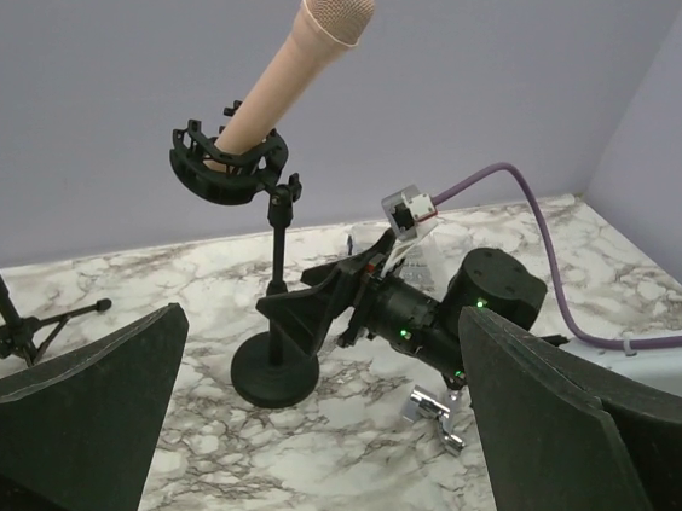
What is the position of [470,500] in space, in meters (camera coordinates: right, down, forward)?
(0.139, 0.263, 0.499)

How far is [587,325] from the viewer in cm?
71.4

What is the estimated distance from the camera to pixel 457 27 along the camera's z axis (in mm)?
682

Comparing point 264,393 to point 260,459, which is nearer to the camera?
point 260,459

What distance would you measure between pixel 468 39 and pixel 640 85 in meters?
0.408

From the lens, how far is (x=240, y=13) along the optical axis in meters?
0.580

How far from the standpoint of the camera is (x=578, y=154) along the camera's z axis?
94.4cm

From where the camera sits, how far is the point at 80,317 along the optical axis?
2.062 ft

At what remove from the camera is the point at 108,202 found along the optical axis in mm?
684

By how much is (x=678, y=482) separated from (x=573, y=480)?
2.6cm

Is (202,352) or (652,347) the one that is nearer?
(652,347)

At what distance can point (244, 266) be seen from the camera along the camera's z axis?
73.4cm

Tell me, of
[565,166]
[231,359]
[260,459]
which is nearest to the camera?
[260,459]

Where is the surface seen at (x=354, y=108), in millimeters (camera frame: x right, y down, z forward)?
(21, -222, 715)

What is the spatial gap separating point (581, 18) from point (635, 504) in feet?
2.827

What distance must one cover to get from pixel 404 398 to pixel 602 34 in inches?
26.54

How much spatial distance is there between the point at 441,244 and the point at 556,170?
1.077 feet

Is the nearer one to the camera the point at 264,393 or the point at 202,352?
the point at 264,393

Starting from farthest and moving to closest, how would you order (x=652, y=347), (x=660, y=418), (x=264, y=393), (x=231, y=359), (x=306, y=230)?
(x=306, y=230)
(x=231, y=359)
(x=264, y=393)
(x=652, y=347)
(x=660, y=418)

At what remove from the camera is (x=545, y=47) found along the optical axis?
755mm

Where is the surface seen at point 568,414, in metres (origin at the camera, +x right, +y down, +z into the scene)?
(0.039, 0.027, 0.079)

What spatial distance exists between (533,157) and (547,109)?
0.329 feet

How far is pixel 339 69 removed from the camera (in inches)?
26.27
